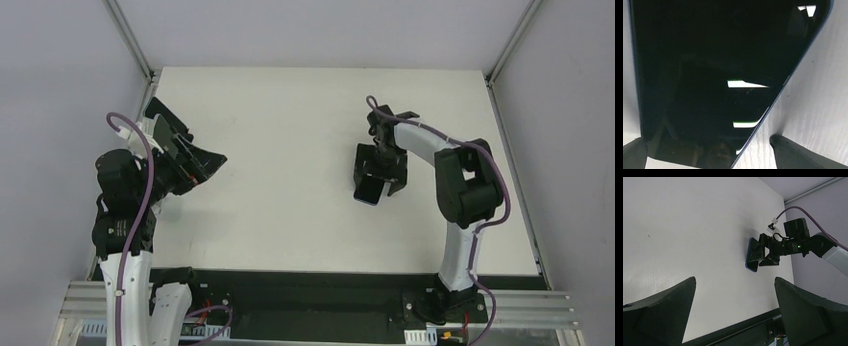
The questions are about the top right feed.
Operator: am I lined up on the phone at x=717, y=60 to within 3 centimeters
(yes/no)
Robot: no
